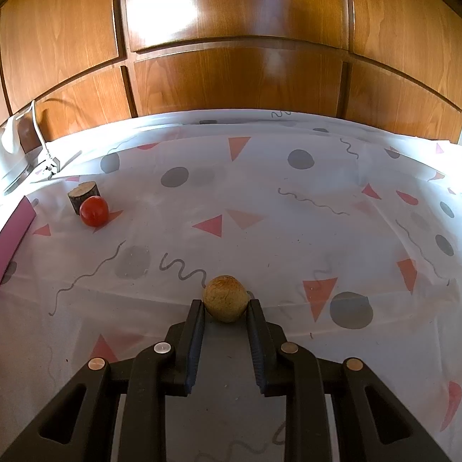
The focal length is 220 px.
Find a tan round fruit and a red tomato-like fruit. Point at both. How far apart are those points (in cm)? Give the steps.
Tan round fruit: pixel (226, 299), depth ≈ 11.1 cm
Red tomato-like fruit: pixel (94, 210), depth ≈ 17.0 cm
Gap in the image plane ≈ 13.2 cm
Depth gap = 17.0 - 11.1 = 5.9 cm
Straight-line distance = sqrt(gap in the image plane^2 + depth gap^2) = sqrt(13.2^2 + 5.9^2) = 14.5 cm
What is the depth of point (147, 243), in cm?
16.3
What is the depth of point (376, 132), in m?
0.294
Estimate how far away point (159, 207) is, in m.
0.191
